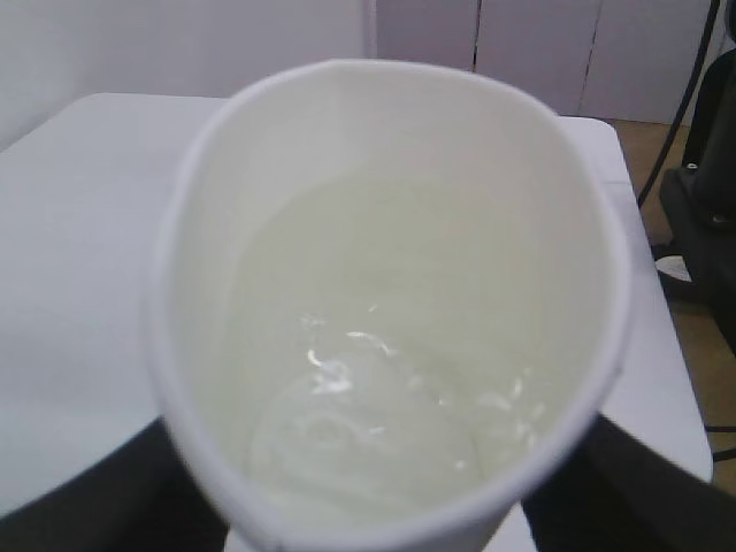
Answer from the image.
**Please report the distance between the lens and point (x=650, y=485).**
That's 2.7in.

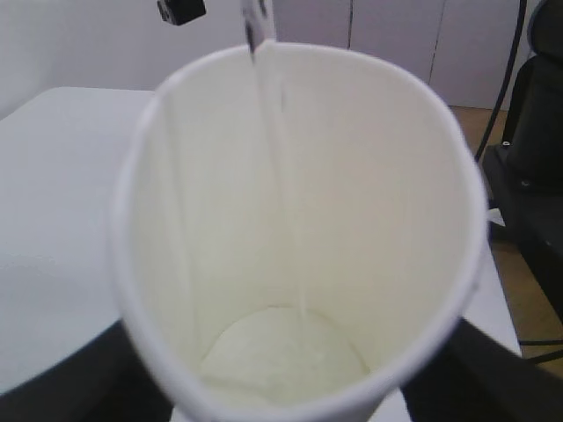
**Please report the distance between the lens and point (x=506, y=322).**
That's 12.9in.

